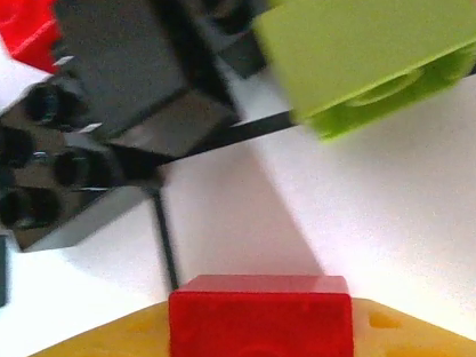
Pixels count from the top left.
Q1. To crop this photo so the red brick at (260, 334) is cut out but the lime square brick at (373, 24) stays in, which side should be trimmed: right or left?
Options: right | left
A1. left

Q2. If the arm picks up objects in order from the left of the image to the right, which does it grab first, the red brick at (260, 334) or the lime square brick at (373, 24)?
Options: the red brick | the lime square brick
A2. the red brick

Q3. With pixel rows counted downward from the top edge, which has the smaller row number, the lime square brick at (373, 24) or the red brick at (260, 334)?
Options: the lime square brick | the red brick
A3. the lime square brick

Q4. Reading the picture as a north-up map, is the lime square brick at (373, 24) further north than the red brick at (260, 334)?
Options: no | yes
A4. yes

